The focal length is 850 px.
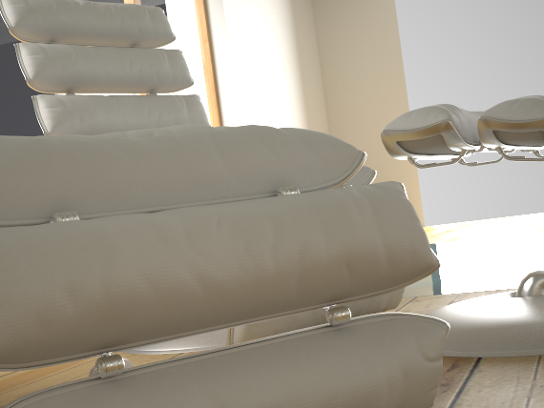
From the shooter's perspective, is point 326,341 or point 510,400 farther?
point 510,400

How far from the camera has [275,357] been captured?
89 cm

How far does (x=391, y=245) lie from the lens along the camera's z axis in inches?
37.7

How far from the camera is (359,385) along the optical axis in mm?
910

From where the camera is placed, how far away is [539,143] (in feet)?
4.67

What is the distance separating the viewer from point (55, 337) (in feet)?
2.44

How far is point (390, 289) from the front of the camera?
1006mm

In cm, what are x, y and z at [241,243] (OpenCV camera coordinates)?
(-3, 4, 86)

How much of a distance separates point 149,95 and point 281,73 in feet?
14.2

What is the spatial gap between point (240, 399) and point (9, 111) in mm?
3084

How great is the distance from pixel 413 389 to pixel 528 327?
0.54 meters

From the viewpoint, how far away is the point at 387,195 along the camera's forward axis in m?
0.99

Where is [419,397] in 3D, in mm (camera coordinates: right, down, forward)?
(169, 222, 976)

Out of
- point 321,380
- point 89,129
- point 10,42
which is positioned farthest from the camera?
point 10,42

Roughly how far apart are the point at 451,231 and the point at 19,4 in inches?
166

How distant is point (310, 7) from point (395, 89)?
107cm

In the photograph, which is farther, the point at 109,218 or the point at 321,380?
the point at 321,380

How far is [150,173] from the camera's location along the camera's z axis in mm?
936

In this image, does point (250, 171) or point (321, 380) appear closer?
point (321, 380)

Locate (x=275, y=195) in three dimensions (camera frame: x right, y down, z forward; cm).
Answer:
(0, -1, 102)

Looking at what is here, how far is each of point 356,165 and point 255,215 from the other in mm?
257

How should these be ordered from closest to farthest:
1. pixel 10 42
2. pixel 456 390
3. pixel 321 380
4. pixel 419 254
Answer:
pixel 321 380 → pixel 419 254 → pixel 456 390 → pixel 10 42

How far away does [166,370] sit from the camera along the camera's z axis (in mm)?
837
